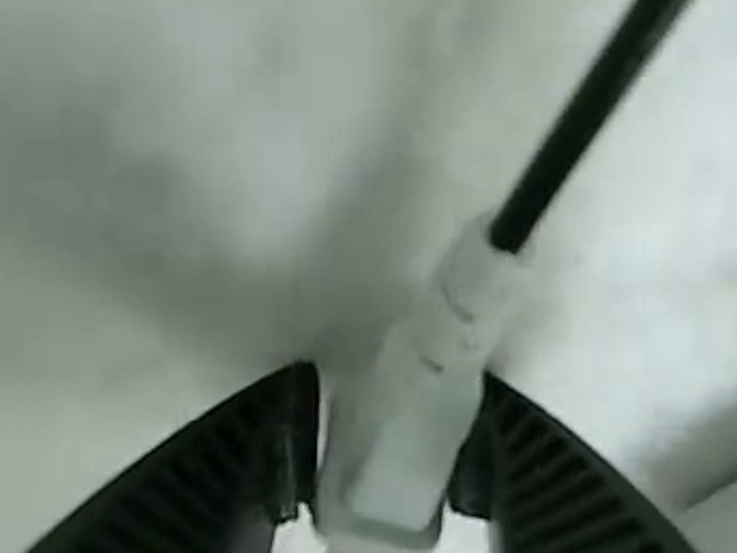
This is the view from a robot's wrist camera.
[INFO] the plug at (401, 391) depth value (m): 0.107
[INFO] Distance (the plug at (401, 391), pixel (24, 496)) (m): 0.062
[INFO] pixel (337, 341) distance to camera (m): 0.114
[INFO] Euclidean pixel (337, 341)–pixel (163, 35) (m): 0.042
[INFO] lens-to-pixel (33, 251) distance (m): 0.106
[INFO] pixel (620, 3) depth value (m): 0.083
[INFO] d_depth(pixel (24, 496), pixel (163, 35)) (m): 0.049
